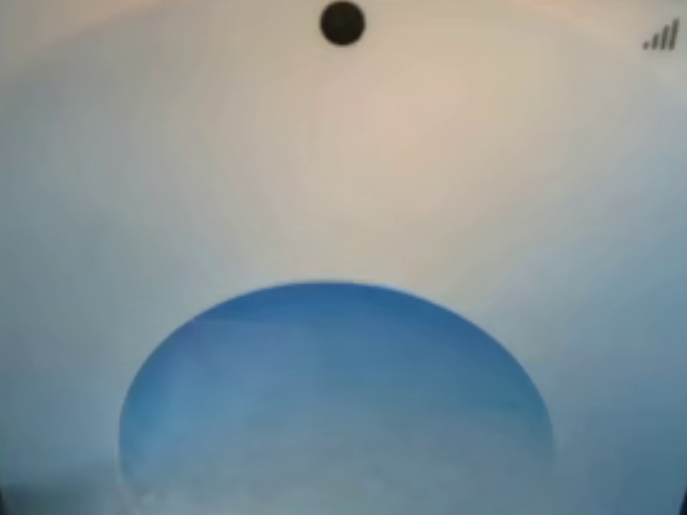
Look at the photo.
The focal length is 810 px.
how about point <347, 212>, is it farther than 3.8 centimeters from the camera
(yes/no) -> Yes.
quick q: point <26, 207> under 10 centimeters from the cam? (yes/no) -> Yes.
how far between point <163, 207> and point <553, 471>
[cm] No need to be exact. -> They're about 4 centimeters apart.
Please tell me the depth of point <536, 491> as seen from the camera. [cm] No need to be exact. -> Roughly 8 centimeters.
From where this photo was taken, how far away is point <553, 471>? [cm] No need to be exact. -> Approximately 8 centimeters.
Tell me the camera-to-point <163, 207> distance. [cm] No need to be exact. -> Depth: 7 centimeters.
